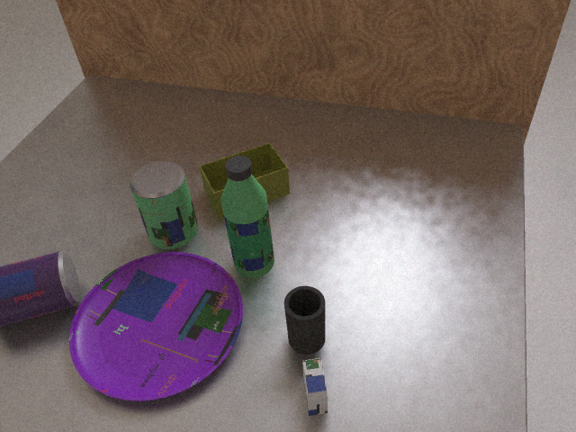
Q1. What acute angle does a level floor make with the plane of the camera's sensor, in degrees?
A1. 44

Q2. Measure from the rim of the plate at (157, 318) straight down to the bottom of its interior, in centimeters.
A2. 1.3

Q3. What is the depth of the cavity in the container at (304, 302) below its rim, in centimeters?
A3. 7.3

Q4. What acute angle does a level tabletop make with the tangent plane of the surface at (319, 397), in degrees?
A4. 89

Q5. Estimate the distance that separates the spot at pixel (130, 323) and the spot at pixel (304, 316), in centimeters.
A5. 23.9

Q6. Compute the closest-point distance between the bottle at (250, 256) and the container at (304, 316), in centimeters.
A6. 9.1

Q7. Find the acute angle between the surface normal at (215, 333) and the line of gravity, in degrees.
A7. 7

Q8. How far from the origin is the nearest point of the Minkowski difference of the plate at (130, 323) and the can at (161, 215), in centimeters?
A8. 1.5

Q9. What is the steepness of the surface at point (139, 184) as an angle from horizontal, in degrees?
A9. 1

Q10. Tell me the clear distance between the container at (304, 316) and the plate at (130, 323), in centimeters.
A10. 5.7

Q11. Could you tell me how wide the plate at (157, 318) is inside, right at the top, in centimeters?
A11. 20.8

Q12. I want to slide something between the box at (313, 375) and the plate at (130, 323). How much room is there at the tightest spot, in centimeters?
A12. 9.3

